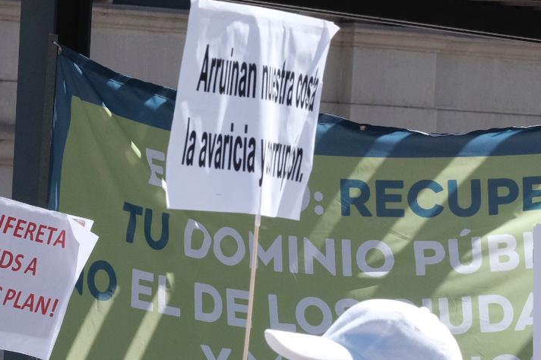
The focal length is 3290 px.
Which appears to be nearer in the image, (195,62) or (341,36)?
(195,62)

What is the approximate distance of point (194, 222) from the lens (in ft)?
44.5

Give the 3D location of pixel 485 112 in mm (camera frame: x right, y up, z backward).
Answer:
(1864, 584, -28576)

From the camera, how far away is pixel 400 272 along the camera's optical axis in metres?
13.7

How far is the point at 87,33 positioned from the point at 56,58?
1286 mm

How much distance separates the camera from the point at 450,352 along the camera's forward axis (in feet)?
20.6

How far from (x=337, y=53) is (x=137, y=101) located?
45.5 ft

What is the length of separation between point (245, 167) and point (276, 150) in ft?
0.43

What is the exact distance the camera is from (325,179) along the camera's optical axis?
45.5 ft

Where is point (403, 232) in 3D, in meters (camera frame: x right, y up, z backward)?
(0.56, -0.22, -13.76)

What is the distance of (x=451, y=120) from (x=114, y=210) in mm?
14876

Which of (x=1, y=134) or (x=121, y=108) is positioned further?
(x=1, y=134)

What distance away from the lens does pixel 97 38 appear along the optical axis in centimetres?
2583

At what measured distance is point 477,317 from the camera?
13401 mm

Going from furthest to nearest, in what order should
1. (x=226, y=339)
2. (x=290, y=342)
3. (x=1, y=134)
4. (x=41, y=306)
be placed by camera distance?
(x=1, y=134) → (x=226, y=339) → (x=41, y=306) → (x=290, y=342)

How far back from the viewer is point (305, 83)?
25.4ft

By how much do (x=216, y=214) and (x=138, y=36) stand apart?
12662mm

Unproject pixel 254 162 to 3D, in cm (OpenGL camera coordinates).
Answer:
(-4, 4, -753)

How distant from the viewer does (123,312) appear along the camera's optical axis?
13.4 metres

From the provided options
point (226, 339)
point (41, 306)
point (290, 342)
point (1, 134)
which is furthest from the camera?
point (1, 134)

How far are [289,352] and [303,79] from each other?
1514mm

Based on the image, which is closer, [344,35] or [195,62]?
[195,62]

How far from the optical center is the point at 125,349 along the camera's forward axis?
524 inches
